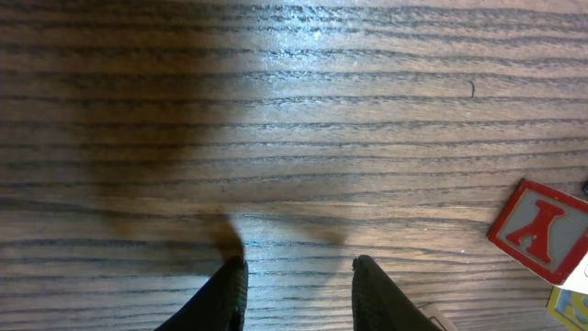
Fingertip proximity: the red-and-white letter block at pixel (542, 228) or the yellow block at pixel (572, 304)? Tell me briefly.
I'd say the red-and-white letter block.
